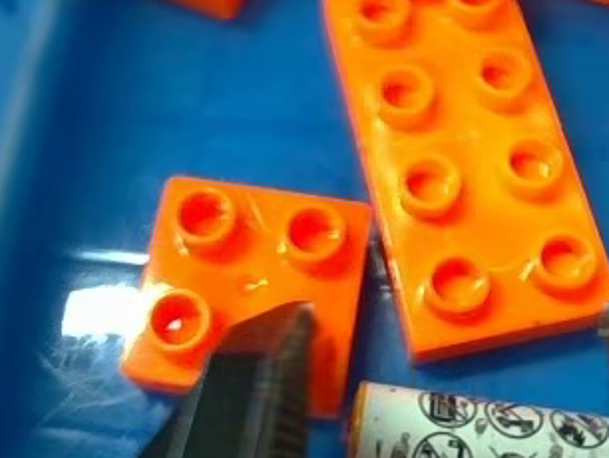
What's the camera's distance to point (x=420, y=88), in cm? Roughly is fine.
12
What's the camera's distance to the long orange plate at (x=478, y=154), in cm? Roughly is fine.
12
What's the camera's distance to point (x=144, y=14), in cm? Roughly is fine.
14
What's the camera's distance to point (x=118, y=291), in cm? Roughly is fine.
12
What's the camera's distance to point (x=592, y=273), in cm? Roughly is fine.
11
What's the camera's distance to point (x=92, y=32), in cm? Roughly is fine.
14
